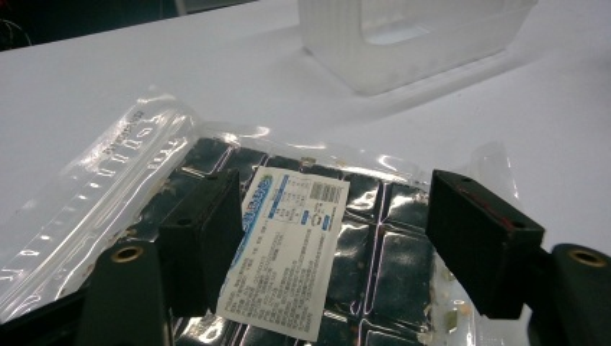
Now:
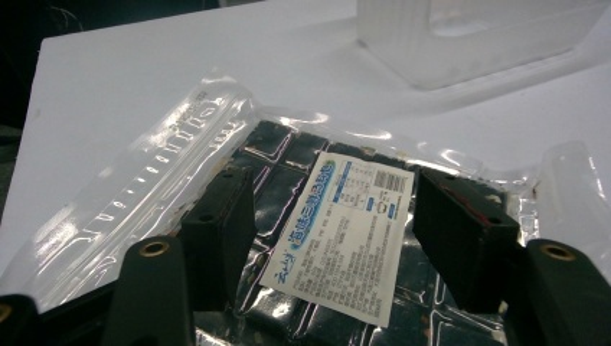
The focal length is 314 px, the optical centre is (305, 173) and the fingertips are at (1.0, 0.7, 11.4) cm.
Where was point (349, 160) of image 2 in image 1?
[286, 174]
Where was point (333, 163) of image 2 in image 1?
[271, 178]
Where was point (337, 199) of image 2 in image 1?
[273, 215]
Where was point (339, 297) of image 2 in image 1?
[270, 315]
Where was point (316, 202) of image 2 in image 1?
[251, 219]
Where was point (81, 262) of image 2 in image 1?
[1, 303]
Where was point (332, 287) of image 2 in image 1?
[263, 306]
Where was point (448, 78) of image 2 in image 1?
[389, 83]
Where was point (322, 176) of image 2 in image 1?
[258, 192]
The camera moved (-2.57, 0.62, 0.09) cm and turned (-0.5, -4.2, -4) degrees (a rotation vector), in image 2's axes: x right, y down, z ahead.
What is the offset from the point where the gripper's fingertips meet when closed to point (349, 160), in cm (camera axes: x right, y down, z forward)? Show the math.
Same point in image 1: (286, 174)
Lens distortion: small
Corrected for the turn = (286, 174) rotated by (0.5, 4.2, 4) degrees = (309, 171)
Parallax in x = 309 − 349 = -40 px
Pixels from centre = 309 − 305 = 4 px
Depth = (focal length × move right − pixels from centre × move ahead) ÷ parallax = (314 × (-2.57) − 4 × 0.09) ÷ (-40) = (-806.98 − 0.36) ÷ (-40) = -807.34 ÷ (-40) = 20.2 cm
Right of the camera = (x − centre x) × depth ÷ focal length = (349 − 305) × 20.2 ÷ 314 = 2.8 cm
Down from the camera = (y − centre y) × depth ÷ focal length = (160 − 173) × 20.2 ÷ 314 = -0.8 cm
From the fingertips = (right, down, depth) − fingertips = (2.8, -0.8, 20.2) − (1.0, 0.7, 11.4) = (1.8, -1.5, 8.8) cm
Between the fingers? no
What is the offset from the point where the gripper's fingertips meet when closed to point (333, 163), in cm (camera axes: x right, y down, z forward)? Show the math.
Same point in image 1: (271, 178)
Lens distortion: small
Corrected for the turn = (271, 178) rotated by (0.5, 4.2, 4) degrees = (294, 174)
Parallax in x = 294 − 333 = -39 px
Pixels from centre = 294 − 305 = -11 px
Depth = (focal length × move right − pixels from centre × move ahead) ÷ parallax = (314 × (-2.57) − (-11) × 0.09) ÷ (-39) = (-806.98 − (-0.99)) ÷ (-39) = -805.99 ÷ (-39) = 20.7 cm
Right of the camera = (x − centre x) × depth ÷ focal length = (333 − 305) × 20.7 ÷ 314 = 1.8 cm
Down from the camera = (y − centre y) × depth ÷ focal length = (163 − 173) × 20.7 ÷ 314 = -0.7 cm
From the fingertips = (right, down, depth) − fingertips = (1.8, -0.7, 20.7) − (1.0, 0.7, 11.4) = (0.8, -1.4, 9.3) cm
Between the fingers? no
